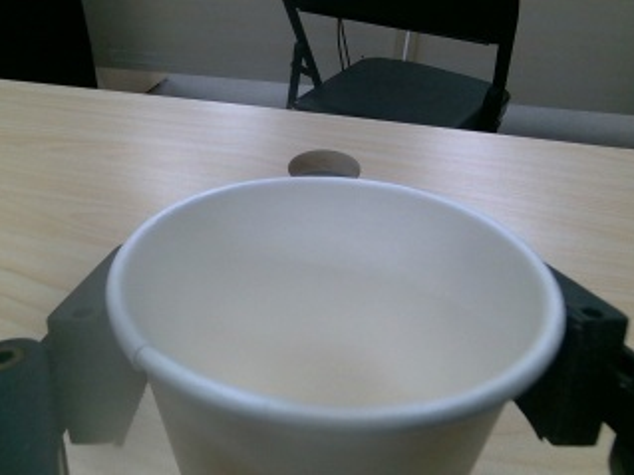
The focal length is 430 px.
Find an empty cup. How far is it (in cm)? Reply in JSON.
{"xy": [334, 305], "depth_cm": 10.9}
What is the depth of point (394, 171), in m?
0.294
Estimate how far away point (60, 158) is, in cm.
31.6
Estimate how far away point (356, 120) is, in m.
0.355
